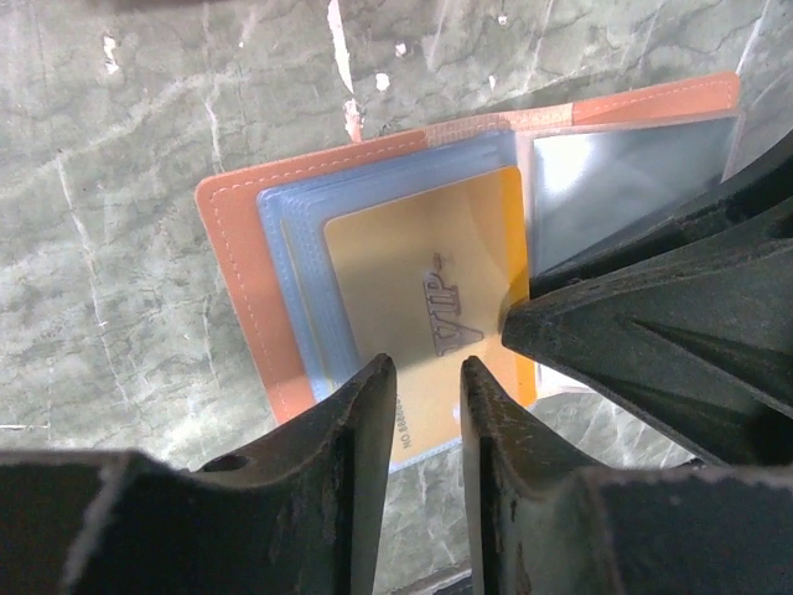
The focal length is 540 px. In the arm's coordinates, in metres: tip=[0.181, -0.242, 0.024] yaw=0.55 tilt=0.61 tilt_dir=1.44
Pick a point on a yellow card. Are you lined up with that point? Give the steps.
Yellow card: at (428, 251)
Going straight down, the gripper lands at: (415, 349)
Gap right in the image ~ 0.004 m
Gap up in the image ~ 0.030 m
Image right, in the arm's axes = (cos(yaw), sin(yaw)) = (cos(0.55), sin(0.55)) = (0.853, 0.523)
Image up, in the arm's axes = (-sin(yaw), cos(yaw)) = (-0.523, 0.853)
Move = gap right * image right + gap up * image up = 0.004 * (0.853, 0.523) + 0.030 * (-0.523, 0.853) = (-0.012, 0.028) m
New position = tip + move = (0.181, -0.242) + (-0.012, 0.028) = (0.169, -0.214) m
Distance to move = sqrt((-0.012)**2 + 0.028**2) = 0.030 m
Lined up (within 0.02 m)? 0.030 >= 0.02, so no
